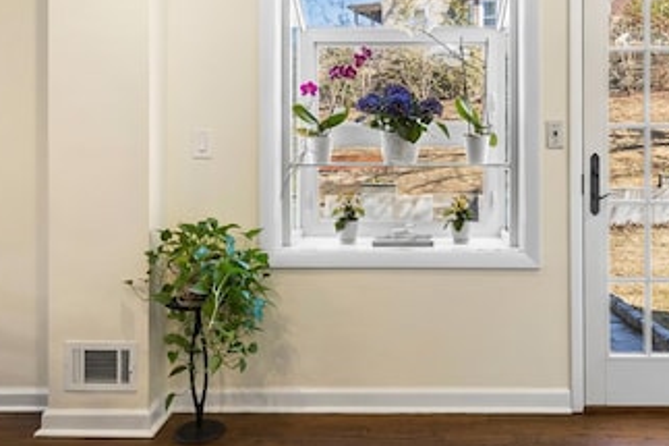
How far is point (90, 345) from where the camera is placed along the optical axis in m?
3.00

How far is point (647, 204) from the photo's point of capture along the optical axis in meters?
2.94

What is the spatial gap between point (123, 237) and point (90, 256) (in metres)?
0.16

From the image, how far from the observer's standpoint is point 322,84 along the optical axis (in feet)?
10.6

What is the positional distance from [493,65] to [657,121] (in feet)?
2.57

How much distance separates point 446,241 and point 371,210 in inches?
15.0

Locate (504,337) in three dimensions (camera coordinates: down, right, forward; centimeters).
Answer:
(49, 75, 304)

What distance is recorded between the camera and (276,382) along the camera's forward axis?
3.16 meters

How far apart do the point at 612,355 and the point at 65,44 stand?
8.76 ft

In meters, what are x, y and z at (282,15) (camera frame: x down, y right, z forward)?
(-0.97, -0.24, 3.16)

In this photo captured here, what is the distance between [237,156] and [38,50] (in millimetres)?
1015

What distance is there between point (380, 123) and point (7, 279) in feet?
5.93

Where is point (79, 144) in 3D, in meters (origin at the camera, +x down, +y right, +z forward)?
(-0.33, -1.03, 2.90)

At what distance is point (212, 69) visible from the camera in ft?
9.96

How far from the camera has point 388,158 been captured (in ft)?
10.3

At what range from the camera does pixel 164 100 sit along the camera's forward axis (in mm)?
3044

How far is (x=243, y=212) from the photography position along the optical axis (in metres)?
3.10

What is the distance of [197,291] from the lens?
2827mm
